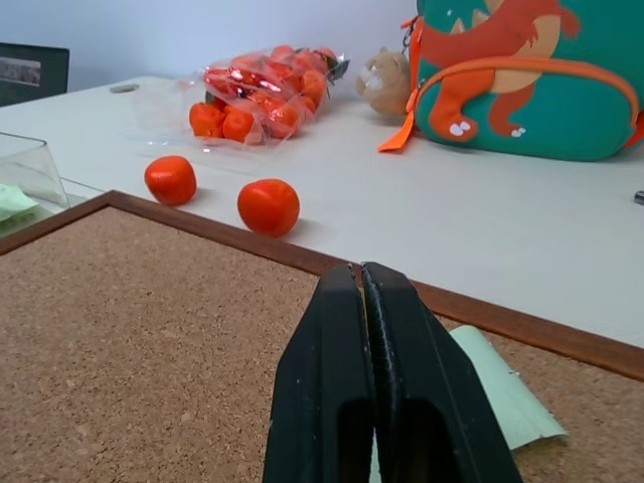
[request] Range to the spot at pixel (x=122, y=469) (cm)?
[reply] Roughly 12.8cm.
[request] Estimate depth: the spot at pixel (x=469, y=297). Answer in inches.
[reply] I'd estimate 7.6in.
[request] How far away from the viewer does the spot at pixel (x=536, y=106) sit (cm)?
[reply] Estimated at 37.0cm.
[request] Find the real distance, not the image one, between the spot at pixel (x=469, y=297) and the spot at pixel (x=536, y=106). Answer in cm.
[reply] roughly 26.9cm
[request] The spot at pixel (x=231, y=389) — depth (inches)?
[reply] It's 6.0in away.
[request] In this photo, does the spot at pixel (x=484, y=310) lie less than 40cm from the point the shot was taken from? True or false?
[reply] True.
